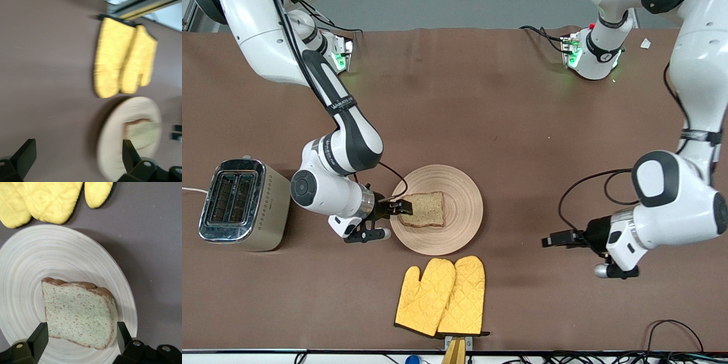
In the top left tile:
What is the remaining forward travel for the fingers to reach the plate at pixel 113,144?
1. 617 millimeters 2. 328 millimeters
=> 2. 328 millimeters
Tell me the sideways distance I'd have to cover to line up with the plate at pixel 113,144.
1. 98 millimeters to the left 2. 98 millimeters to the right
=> 2. 98 millimeters to the right
